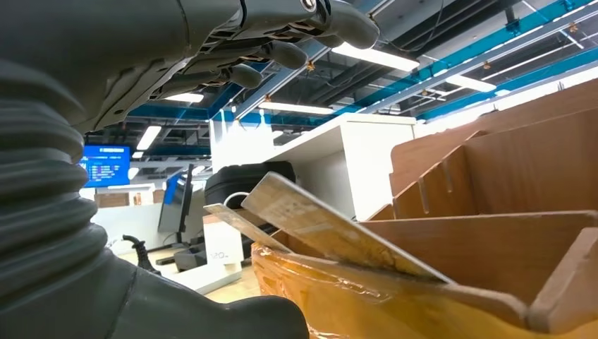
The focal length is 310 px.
Q1. Taking depth into account, what's the distance between the spot at (464,210) and the spot at (484,207)?
A1. 0.6 inches

Q2. is the spot at (484,207) further away than 18 inches from cam
A2. nope

Q3. From this vantage point, how far off is the spot at (464,210)?
A3. 7.5 inches

